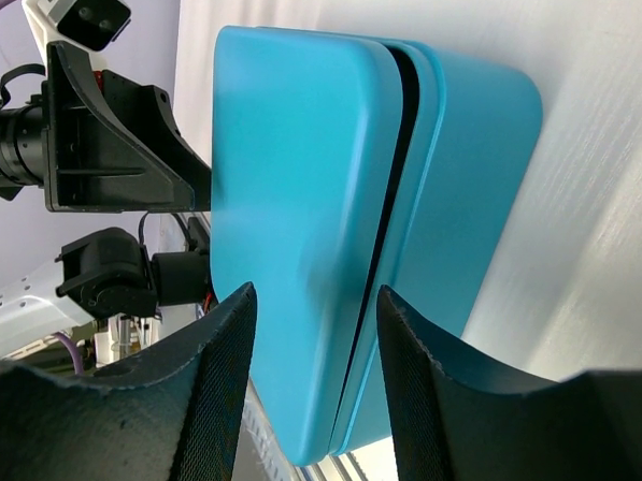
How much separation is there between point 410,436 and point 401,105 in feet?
0.288

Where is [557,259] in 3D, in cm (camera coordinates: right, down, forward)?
(8.5, 0.7, 15.0)

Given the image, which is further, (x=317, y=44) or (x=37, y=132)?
(x=37, y=132)

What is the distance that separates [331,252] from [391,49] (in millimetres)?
66

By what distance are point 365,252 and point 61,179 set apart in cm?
20.0

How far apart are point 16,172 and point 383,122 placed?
0.287 metres

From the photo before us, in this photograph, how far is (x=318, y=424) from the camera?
171 mm

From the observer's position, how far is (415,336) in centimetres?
9.7

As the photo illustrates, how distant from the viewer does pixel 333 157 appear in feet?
0.442

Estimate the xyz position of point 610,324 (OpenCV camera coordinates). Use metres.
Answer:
(0.095, 0.028, 0.136)

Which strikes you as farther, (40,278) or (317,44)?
(40,278)

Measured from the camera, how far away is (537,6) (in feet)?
0.504

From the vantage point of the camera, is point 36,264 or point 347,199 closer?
point 347,199

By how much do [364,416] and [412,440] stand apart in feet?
0.296

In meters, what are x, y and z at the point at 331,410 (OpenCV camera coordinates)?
(0.004, 0.069, 0.169)

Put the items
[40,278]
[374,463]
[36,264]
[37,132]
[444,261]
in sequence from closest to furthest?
[444,261], [374,463], [37,132], [40,278], [36,264]

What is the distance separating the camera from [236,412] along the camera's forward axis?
0.376 ft

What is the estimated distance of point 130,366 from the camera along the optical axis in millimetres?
78

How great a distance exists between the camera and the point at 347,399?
16.9 cm

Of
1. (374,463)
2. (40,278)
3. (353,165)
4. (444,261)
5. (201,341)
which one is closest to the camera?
(201,341)

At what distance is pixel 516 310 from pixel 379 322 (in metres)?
0.060

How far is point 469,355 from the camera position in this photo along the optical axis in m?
0.086

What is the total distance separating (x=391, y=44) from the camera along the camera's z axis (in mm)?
130
